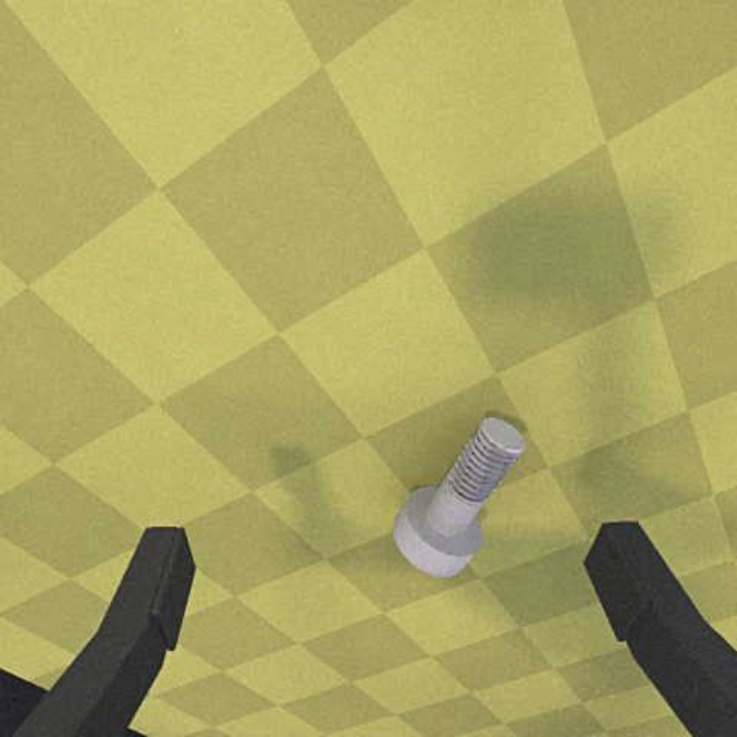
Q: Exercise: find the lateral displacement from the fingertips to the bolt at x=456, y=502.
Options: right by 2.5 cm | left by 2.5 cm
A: right by 2.5 cm
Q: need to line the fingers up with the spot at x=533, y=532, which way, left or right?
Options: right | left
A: right
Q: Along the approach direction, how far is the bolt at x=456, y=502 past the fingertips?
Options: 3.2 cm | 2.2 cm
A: 3.2 cm
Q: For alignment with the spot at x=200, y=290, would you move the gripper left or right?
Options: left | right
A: left
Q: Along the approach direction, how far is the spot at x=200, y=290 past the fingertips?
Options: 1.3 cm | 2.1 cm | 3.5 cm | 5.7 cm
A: 5.7 cm
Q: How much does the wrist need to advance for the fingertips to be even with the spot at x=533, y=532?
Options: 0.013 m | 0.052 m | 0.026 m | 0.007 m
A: 0.052 m
